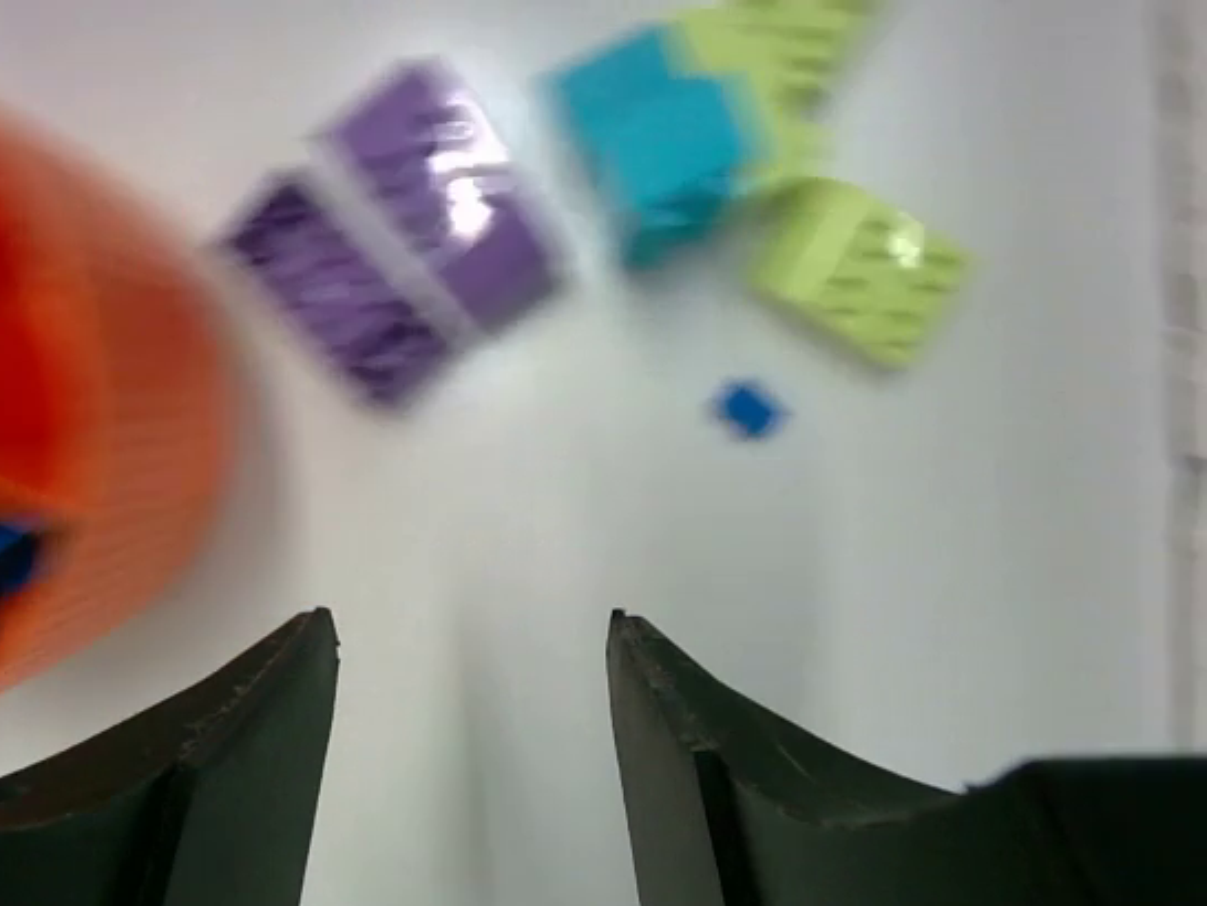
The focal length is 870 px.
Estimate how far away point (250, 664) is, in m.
0.120
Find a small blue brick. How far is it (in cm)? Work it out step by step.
Position in the image: (748, 403)
Endpoints: (728, 387), (772, 431)
Size in the image = sqrt((772 - 728)^2 + (431 - 387)^2) = 62 px
True size: about 1.7 cm
Distance = focal length * true size / size in the image = 870 * 1.7 / 62 = 23.9 cm
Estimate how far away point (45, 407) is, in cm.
22.3
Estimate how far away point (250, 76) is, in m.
0.243
